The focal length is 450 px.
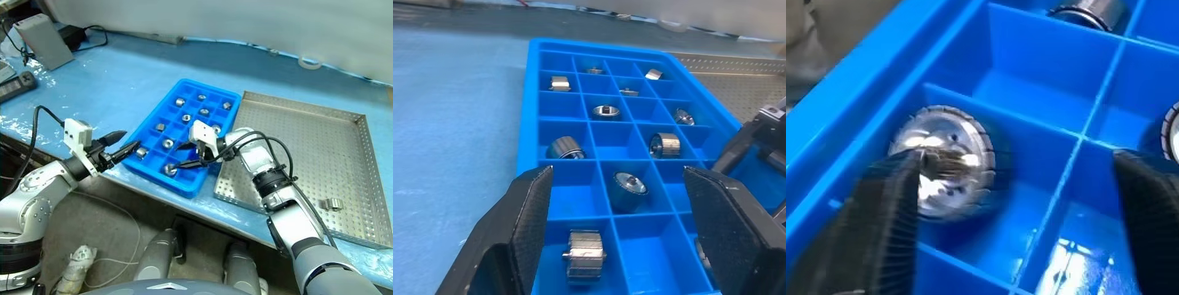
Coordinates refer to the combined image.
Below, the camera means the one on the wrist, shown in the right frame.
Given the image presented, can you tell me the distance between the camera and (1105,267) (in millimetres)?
142

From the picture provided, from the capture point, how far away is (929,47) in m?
0.15

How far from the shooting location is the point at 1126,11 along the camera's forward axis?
182mm

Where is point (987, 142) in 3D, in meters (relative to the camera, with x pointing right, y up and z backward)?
(0.001, 0.002, -0.135)

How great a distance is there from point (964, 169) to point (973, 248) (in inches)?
1.07

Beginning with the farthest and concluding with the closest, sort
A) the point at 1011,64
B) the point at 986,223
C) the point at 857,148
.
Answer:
1. the point at 1011,64
2. the point at 986,223
3. the point at 857,148

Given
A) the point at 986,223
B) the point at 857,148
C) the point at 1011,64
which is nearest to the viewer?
the point at 857,148

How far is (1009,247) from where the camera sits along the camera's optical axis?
145mm

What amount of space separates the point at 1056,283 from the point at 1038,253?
23 millimetres

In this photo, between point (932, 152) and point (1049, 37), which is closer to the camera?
point (932, 152)

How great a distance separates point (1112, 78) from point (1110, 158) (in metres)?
0.03

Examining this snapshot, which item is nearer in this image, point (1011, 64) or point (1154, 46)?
point (1154, 46)

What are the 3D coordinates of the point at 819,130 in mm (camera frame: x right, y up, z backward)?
(-41, 4, -111)

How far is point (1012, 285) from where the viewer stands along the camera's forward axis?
0.11 metres

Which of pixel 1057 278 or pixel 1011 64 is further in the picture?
pixel 1011 64

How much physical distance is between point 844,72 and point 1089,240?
92mm

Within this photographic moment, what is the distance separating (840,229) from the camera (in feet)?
0.24

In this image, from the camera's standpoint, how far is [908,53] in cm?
13.6

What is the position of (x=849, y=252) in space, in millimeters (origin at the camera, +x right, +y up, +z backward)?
(-20, -16, -67)

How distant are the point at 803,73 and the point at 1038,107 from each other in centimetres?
82.3

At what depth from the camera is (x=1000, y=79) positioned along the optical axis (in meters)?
0.18

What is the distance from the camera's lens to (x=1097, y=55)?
0.16 meters
